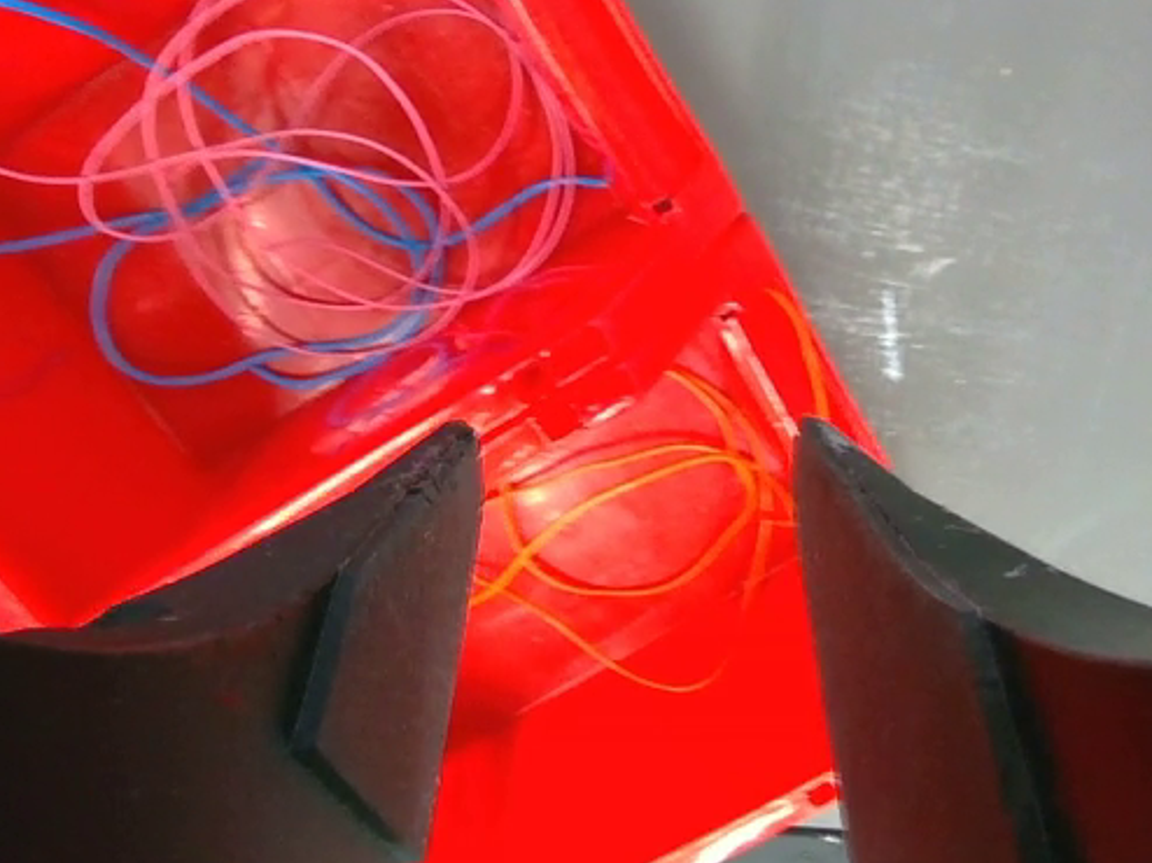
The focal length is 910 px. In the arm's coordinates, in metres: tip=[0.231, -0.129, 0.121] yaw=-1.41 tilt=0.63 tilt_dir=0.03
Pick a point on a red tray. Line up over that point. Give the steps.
Red tray: pixel (59, 486)
Where the gripper would land: (612, 345)
Error right in the picture ≈ -0.132 m
Error up in the picture ≈ -0.033 m
Picture right, in the arm's axes = (cos(yaw), sin(yaw)) = (cos(-1.41), sin(-1.41)) = (0.160, -0.987)
Picture up, in the arm's axes = (-sin(yaw), cos(yaw)) = (0.987, 0.160)
Move = error right · picture right + error up · picture up = -0.132 · (0.160, -0.987) + (-0.033) · (0.987, 0.160) = (-0.054, 0.125) m
Goal = tip + move = (0.231, -0.129) + (-0.054, 0.125) = (0.177, -0.004) m
Distance to move = √((-0.054)² + 0.125²) = 0.136 m
Lined up to begin with (within 0.02 m)? 0.136 ≥ 0.02, so no
